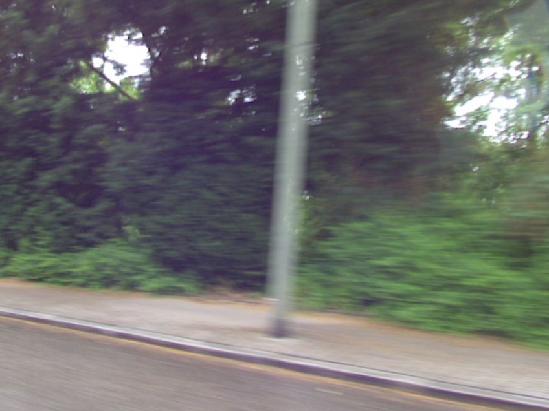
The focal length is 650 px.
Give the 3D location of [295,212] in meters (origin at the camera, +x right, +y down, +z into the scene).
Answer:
(0.20, 0.08, 7.21)

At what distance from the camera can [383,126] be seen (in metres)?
8.96

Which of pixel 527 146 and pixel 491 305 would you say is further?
pixel 527 146

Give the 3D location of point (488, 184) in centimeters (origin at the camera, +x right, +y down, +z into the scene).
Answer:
(296, -30, 982)

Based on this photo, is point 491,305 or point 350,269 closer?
point 491,305

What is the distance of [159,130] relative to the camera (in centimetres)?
1004

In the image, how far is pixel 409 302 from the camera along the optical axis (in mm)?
8181

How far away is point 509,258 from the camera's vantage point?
26.4 feet

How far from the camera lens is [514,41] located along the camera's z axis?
17.8 m

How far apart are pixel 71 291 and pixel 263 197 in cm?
368

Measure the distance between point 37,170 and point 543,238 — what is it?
321 inches

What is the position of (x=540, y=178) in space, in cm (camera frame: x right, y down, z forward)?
(343, -35, 922)

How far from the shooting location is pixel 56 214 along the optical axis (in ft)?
37.4

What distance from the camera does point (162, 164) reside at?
1004cm

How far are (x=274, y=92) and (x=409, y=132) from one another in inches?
74.2

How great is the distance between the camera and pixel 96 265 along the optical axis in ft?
35.5

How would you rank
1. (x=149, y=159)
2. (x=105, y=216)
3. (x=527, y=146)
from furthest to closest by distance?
1. (x=105, y=216)
2. (x=149, y=159)
3. (x=527, y=146)

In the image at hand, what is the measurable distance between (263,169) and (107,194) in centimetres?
319

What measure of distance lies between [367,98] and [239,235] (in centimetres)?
254

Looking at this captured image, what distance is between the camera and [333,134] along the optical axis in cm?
909

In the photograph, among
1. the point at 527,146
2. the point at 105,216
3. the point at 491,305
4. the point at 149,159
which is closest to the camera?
the point at 491,305

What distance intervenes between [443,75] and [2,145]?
8.05m

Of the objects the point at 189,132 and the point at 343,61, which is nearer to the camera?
the point at 343,61
